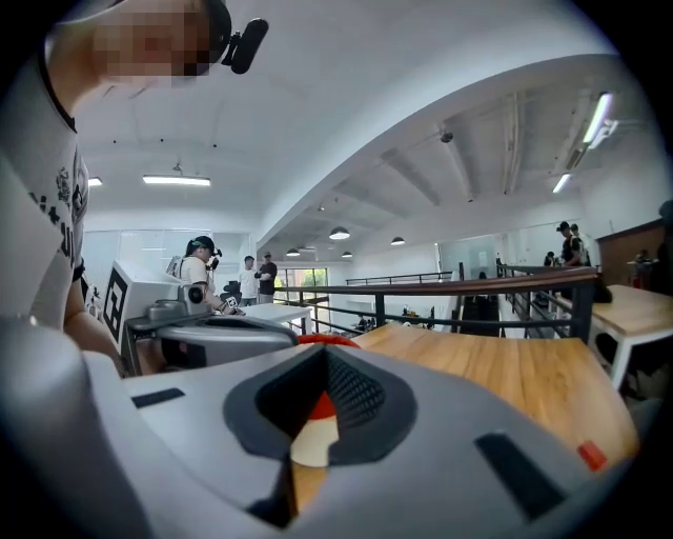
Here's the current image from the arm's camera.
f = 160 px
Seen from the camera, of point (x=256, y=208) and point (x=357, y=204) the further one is point (x=357, y=204).
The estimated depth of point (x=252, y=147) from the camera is 7.1 ft.
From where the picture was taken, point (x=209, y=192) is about 9.2 ft away.
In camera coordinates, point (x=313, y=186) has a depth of 5.6 ft.
